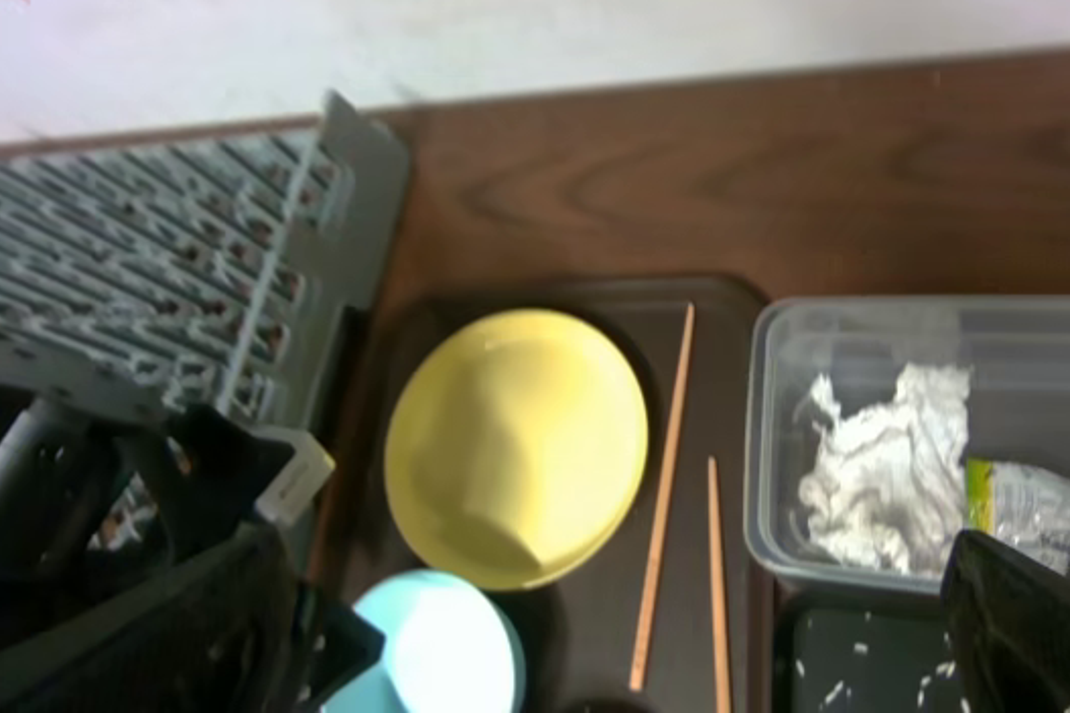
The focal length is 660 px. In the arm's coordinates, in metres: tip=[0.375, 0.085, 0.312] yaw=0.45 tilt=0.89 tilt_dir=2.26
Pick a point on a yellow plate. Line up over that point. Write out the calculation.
Yellow plate: pixel (518, 421)
Where the gripper would land: (769, 629)
Gap right in the image ≈ -0.157 m
Gap up in the image ≈ 0.132 m
Image right, in the arm's axes = (cos(yaw), sin(yaw)) = (cos(0.45), sin(0.45)) = (0.900, 0.435)
Image up, in the arm's axes = (-sin(yaw), cos(yaw)) = (-0.435, 0.900)
Move = gap right × image right + gap up × image up = -0.157 × (0.900, 0.435) + 0.132 × (-0.435, 0.900) = (-0.199, 0.051) m
New position = tip + move = (0.375, 0.085) + (-0.199, 0.051) = (0.176, 0.136) m
Distance to move = √((-0.199)² + 0.051²) = 0.205 m
Lined up before moving (within 0.02 m)? 0.205 ≥ 0.02, so no
